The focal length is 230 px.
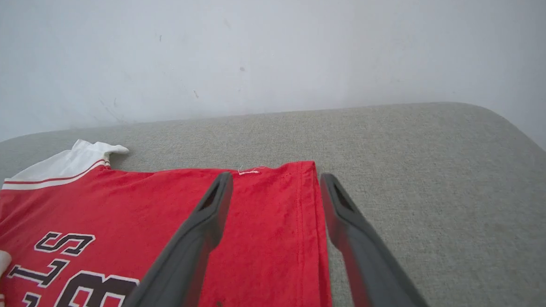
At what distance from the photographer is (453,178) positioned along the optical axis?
24.2cm

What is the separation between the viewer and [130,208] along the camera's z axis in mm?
254

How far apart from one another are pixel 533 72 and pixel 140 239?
2.322 feet

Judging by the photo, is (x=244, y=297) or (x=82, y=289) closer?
(x=244, y=297)

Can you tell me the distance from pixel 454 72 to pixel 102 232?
2.025 ft

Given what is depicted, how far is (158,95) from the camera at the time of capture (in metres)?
0.558

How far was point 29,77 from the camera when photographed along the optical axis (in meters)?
0.565

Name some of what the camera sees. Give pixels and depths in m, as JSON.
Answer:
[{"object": "hem", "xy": [313, 216], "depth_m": 0.218}]

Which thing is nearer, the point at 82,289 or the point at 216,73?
the point at 82,289

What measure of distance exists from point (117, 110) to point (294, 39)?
1.622 feet

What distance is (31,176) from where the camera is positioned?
0.339 m

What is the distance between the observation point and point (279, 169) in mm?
267

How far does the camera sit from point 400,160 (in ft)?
0.884

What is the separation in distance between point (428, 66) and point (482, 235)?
36.5 centimetres

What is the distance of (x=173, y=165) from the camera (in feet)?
1.018

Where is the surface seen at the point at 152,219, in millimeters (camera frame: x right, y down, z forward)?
(-124, 68, 239)

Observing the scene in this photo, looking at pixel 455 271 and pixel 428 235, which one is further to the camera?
pixel 428 235

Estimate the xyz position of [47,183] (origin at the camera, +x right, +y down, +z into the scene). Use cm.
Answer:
(-31.5, 4.2, 31.6)
